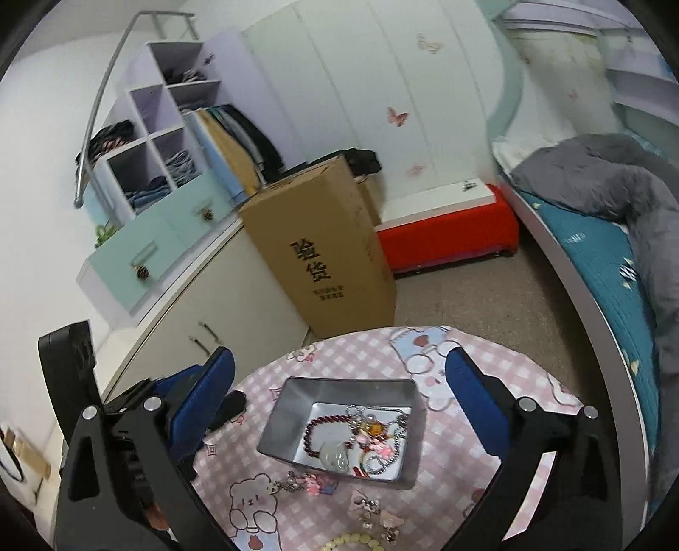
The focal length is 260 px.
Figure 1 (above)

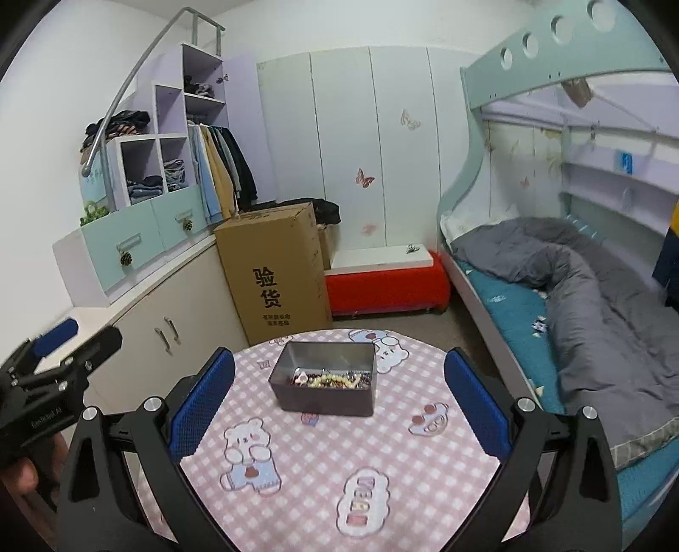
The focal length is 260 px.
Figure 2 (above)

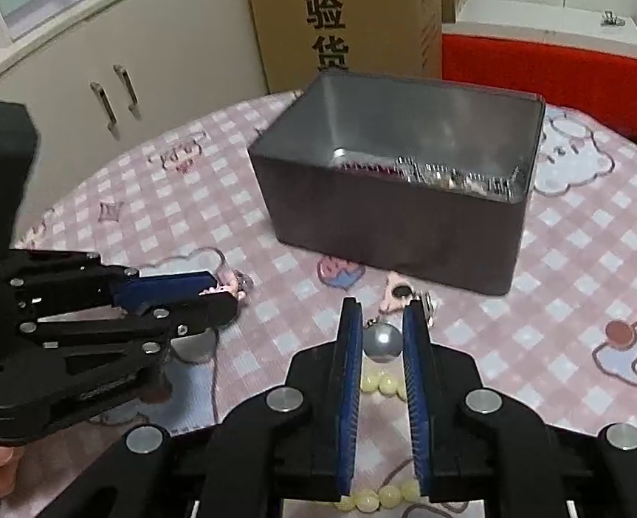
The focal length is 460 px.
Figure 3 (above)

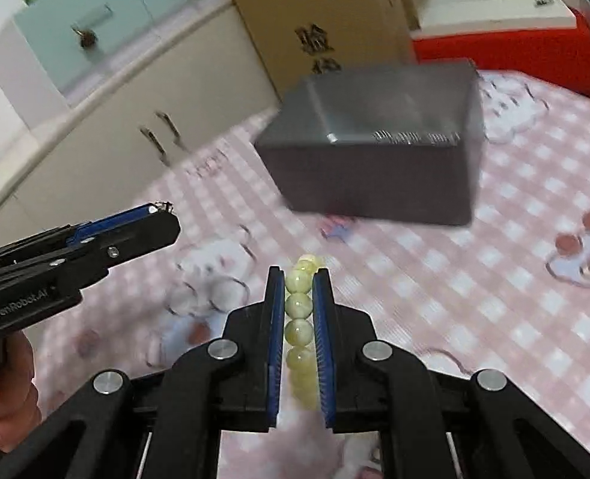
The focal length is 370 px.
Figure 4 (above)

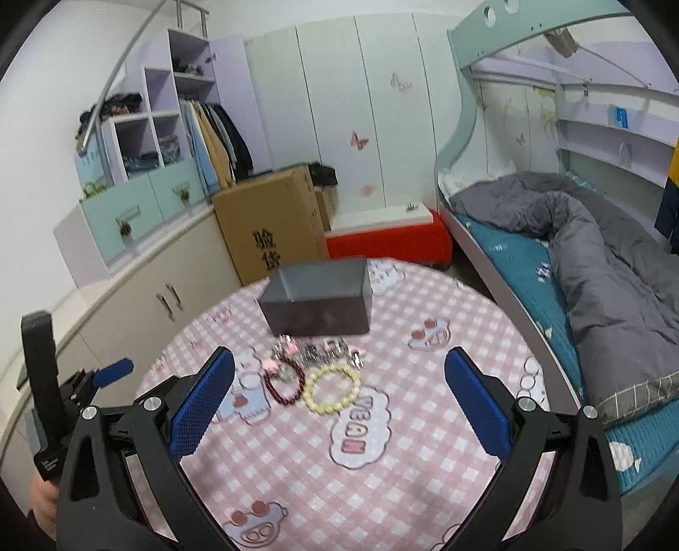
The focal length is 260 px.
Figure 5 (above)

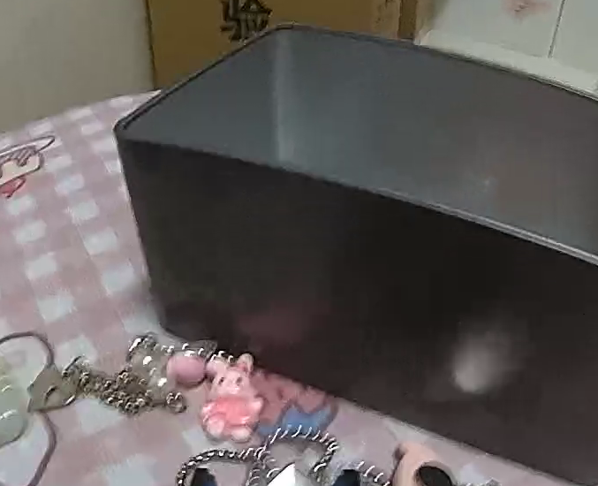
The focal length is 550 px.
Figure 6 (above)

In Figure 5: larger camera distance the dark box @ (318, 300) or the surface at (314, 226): The surface at (314, 226)
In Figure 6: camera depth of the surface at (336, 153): 210mm
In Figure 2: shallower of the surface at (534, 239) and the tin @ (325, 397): The tin @ (325, 397)
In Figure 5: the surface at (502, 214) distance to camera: 1089mm
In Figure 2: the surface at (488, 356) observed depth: 1233mm
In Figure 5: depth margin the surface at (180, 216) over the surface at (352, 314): 731mm
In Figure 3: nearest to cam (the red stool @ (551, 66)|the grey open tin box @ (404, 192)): The grey open tin box
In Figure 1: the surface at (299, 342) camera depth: 1338mm
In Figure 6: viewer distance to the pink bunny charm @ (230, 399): 138mm
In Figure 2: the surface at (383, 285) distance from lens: 1577mm
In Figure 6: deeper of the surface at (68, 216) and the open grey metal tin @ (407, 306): The surface at (68, 216)
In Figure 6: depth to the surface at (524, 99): 164mm
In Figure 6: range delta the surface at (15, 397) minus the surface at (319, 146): -69mm
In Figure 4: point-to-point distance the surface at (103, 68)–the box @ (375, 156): 896mm
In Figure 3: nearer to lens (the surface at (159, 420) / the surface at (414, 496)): The surface at (414, 496)
